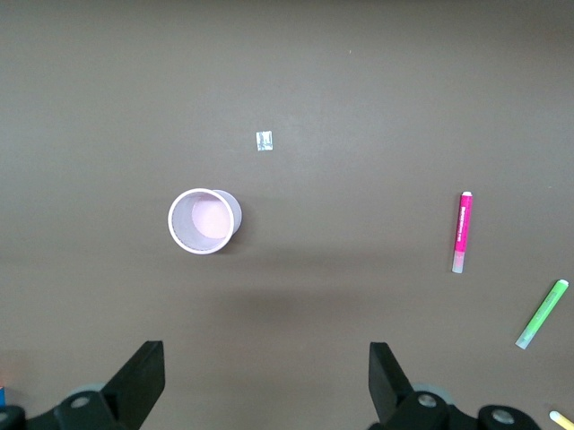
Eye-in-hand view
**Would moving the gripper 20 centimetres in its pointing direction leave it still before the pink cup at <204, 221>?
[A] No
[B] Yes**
B

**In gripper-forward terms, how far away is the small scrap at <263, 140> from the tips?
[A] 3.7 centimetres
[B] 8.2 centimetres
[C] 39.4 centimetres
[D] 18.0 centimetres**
C

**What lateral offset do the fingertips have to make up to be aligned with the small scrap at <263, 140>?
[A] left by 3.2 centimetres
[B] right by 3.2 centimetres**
A

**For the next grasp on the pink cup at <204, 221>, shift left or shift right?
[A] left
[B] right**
A

